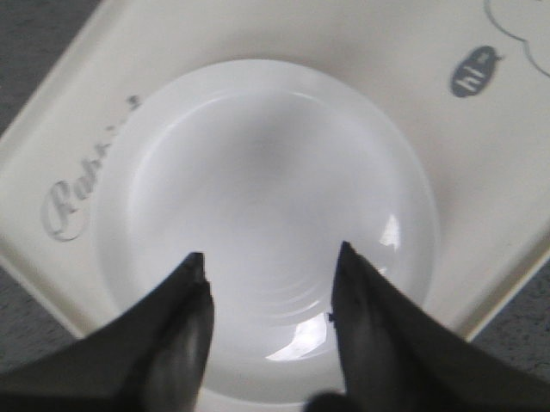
Judging from the image, how far is the spot at x=66, y=182 from the spot at x=451, y=289, in cm? Answer in a sentence.

It's about 23.3 cm.

I'd like the distance from the camera to the plate @ x=257, y=170. Give it in cm. Answer in a sentence.

The depth is 24.2 cm.

Am I right that the spot at x=174, y=313 is closer to the camera than the spot at x=451, y=289, or not?

yes

how far is it the spot at x=292, y=178 to the plate @ x=257, y=170
Give it in cm. Tell me briefly.

Close to 2.0 cm.

So how far away from us is the spot at x=428, y=304 in this picture, in cm? Answer in a sentence.

Its depth is about 23.5 cm.

Find the distance between the spot at x=118, y=119 and the camera. Give it in cm. Tell me briefly.

Estimated at 25.5 cm.

How far back from the lens is the spot at x=292, y=178, in cm? Tell me briefly.

Depth: 24.0 cm.

What's the camera depth reading for the spot at x=532, y=208, in cm? Tell me briefly.

Looks like 22.9 cm.

